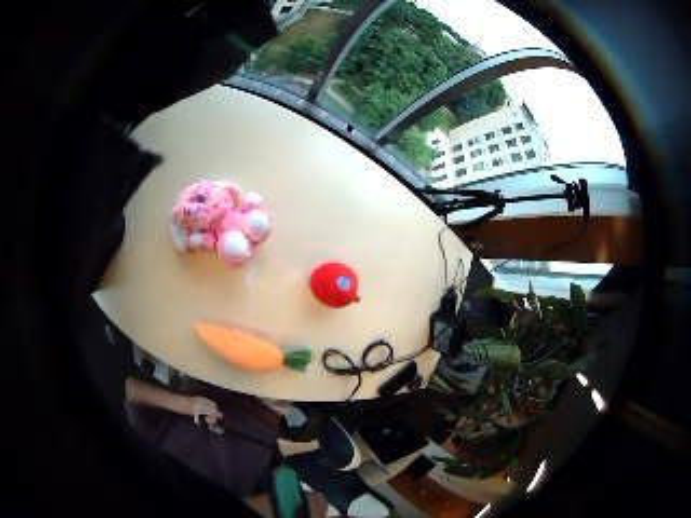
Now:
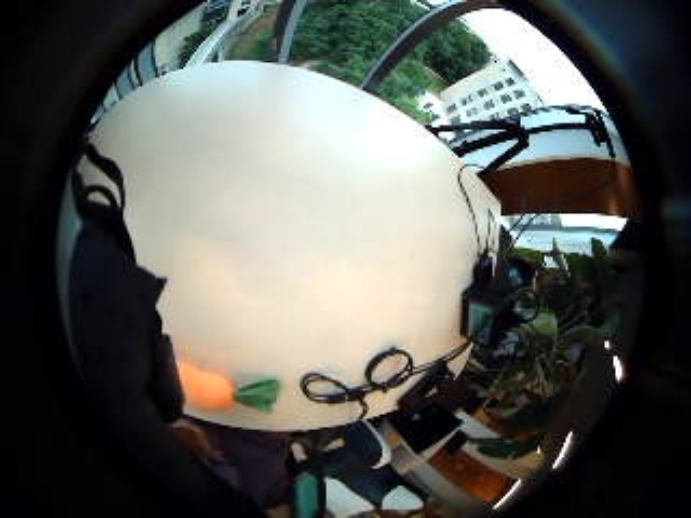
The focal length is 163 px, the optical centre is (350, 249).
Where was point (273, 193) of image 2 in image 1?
[345, 244]
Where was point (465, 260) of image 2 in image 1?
[435, 291]
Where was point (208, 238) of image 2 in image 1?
[307, 260]
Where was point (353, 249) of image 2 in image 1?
[374, 279]
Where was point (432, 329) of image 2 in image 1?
[407, 335]
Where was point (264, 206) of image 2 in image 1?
[340, 250]
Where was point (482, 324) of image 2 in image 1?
[440, 339]
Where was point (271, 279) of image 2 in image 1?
hidden
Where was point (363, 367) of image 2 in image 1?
[361, 351]
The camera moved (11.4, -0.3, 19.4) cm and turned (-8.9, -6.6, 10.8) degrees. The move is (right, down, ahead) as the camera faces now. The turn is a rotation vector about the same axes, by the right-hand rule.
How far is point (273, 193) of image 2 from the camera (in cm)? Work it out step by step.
In image 1: (345, 244)
Lens distortion: too large to triangulate
Depth by eye ≈ 17.5 cm
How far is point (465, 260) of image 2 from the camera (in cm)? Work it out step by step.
In image 1: (435, 291)
Lens distortion: too large to triangulate
Depth by eye ≈ 32.6 cm
